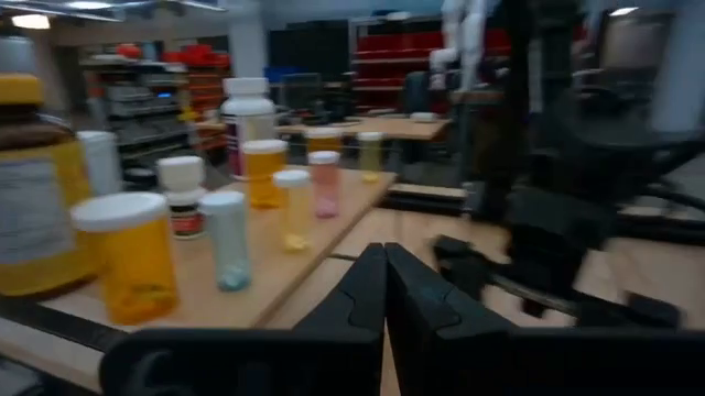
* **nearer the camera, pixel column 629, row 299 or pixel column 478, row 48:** pixel column 629, row 299
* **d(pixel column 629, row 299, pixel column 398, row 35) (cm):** 481
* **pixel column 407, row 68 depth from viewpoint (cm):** 456
